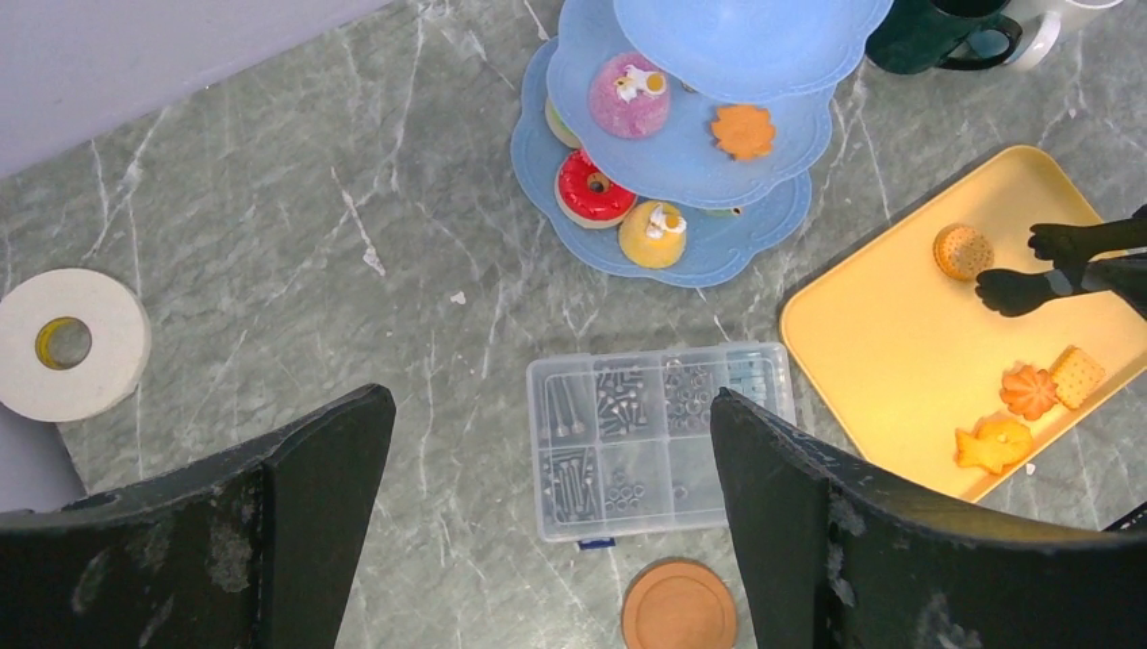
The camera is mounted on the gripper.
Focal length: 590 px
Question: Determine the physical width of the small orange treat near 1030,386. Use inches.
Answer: 1.7 inches wide.

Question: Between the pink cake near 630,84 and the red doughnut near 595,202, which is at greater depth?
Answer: That would be the red doughnut.

